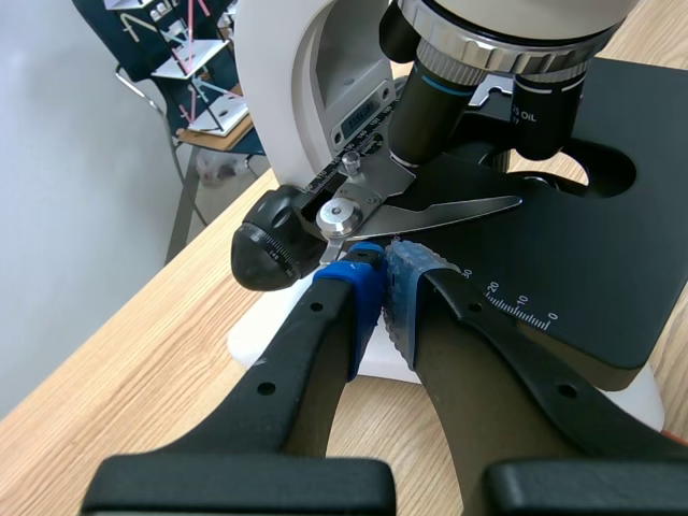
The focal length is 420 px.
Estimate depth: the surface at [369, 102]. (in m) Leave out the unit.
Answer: 0.211
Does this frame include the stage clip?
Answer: Yes.
